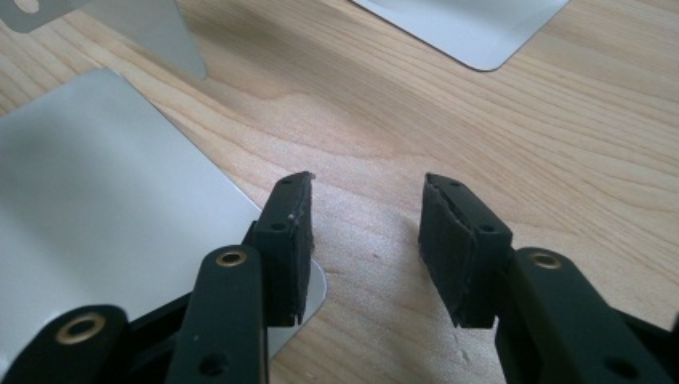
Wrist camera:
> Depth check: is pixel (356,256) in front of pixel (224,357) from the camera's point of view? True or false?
false
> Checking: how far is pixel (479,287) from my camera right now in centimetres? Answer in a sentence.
Its depth is about 7.0 cm.
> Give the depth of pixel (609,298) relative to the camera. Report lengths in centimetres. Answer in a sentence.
Its depth is about 10.2 cm.
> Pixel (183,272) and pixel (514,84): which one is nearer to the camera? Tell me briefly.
Pixel (183,272).
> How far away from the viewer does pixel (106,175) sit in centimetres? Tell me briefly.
About 12.1 cm.
